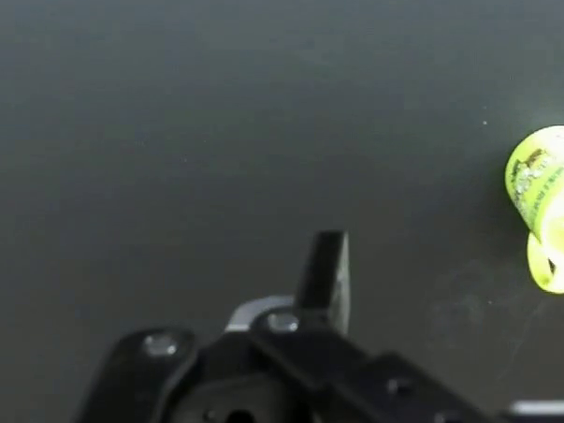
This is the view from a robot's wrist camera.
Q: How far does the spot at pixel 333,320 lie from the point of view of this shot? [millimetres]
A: roughly 135 millimetres
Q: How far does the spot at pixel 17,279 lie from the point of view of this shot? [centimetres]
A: roughly 60.0 centimetres
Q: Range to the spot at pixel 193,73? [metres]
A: roughly 0.521 metres
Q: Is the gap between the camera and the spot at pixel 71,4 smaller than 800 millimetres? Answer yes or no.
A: yes
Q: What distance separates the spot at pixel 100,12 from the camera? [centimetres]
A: roughly 50.2 centimetres
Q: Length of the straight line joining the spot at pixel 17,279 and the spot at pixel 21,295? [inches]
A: roughly 0.6 inches
